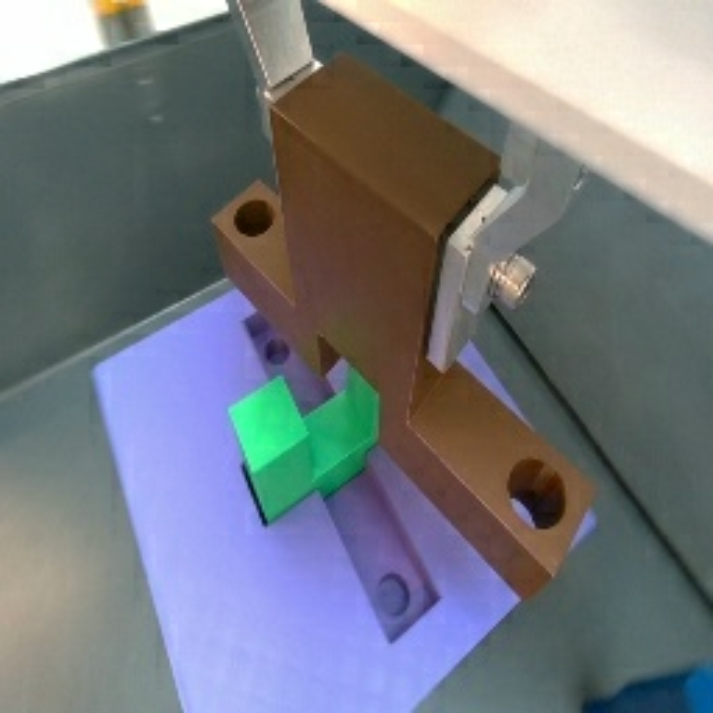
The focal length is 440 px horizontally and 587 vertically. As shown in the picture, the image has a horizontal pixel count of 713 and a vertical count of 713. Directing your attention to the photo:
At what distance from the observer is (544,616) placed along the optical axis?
0.921ft

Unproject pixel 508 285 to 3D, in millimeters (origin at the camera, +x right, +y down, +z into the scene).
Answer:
(40, -13, 108)

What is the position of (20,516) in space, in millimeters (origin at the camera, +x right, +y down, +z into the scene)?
(-224, 82, 294)

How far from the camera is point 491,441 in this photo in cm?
16.0

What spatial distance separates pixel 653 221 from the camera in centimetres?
30.6

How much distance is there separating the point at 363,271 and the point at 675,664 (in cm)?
29.5

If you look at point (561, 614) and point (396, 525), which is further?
point (561, 614)

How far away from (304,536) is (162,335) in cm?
14.5

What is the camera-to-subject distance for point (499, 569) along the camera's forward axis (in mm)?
164

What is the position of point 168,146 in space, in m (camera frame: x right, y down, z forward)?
(-0.134, -0.118, 0.322)

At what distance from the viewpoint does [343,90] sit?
131 mm

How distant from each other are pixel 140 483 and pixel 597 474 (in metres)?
0.32

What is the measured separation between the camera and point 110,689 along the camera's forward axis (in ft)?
0.83

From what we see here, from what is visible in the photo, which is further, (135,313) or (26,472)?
(135,313)

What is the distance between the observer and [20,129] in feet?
0.88

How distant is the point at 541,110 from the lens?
67 millimetres

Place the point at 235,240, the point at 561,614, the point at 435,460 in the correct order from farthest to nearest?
the point at 561,614 > the point at 235,240 > the point at 435,460

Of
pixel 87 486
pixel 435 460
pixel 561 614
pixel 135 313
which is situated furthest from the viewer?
pixel 135 313

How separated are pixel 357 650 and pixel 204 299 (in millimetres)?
256

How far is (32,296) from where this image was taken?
12.38 inches

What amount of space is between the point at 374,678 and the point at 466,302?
16.6 cm

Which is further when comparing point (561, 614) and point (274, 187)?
point (274, 187)

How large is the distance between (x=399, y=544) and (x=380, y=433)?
9.9cm
